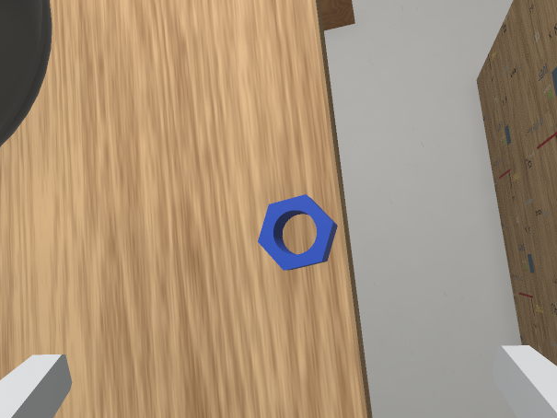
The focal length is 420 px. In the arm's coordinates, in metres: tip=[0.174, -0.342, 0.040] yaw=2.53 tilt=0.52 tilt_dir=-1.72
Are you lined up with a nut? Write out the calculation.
Nut: at (278, 223)
Where the gripper would land: (344, 307)
Gap right in the image ≈ -0.029 m
Gap up in the image ≈ 0.041 m
Image right, in the arm's axes = (cos(yaw), sin(yaw)) = (cos(2.53), sin(2.53)) = (-0.819, 0.574)
Image up, in the arm's axes = (-sin(yaw), cos(yaw)) = (-0.574, -0.819)
Move = gap right × image right + gap up × image up = -0.029 × (-0.819, 0.574) + 0.041 × (-0.574, -0.819) = (0.000, -0.050) m
New position = tip + move = (0.174, -0.342) + (0.000, -0.050) = (0.174, -0.392) m
Distance to move = √(0.000² + (-0.050)²) = 0.050 m
Lined up (within 0.02 m)? 0.050 ≥ 0.02, so no
